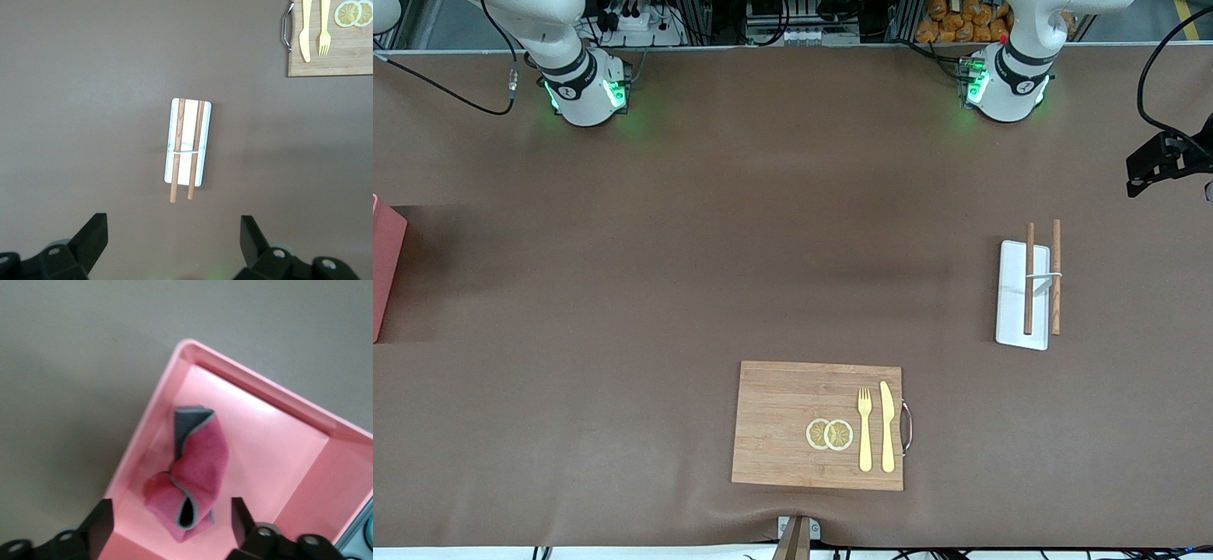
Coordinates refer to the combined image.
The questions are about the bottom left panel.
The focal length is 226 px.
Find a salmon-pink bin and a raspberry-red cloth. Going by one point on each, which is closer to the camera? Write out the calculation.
Salmon-pink bin: pixel (148, 420), depth ≈ 24.7 cm
Raspberry-red cloth: pixel (198, 473), depth ≈ 29.3 cm
Compare the depths: 24.7 < 29.3
Closer: salmon-pink bin
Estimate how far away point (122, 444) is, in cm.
34.2
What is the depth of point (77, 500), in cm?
36.4
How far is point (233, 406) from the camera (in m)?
0.315
